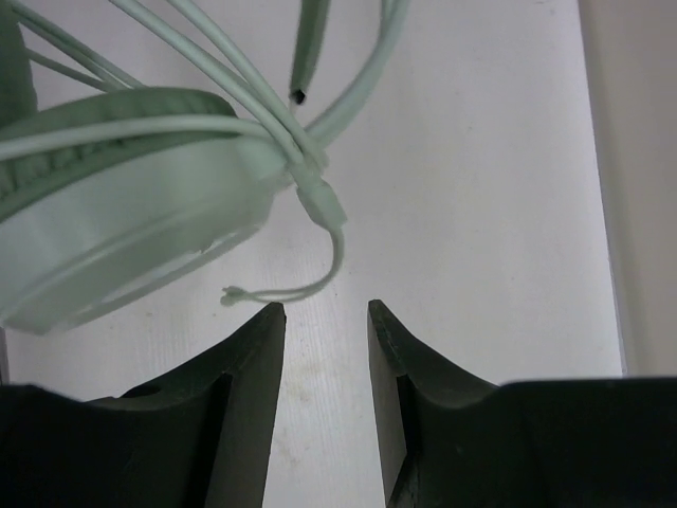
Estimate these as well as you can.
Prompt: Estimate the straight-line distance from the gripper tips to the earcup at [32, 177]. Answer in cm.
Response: roughly 9.4cm

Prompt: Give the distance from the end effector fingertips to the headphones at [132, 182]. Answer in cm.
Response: roughly 7.4cm

